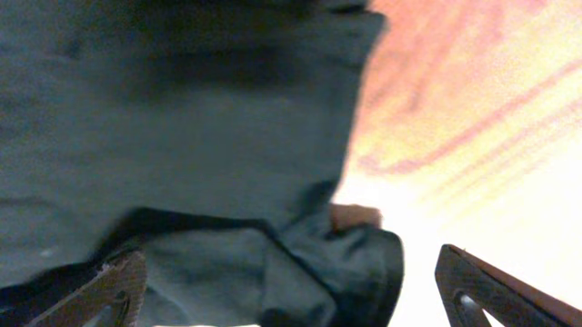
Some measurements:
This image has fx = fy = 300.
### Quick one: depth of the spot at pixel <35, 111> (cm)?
approximately 18.7 cm

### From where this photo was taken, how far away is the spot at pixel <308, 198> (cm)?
approximately 20.9 cm

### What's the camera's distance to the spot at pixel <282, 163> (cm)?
approximately 20.4 cm

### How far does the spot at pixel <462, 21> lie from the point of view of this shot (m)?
approximately 0.200 m

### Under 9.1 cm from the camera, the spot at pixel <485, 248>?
no

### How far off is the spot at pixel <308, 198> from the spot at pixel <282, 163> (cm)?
approximately 3.1 cm

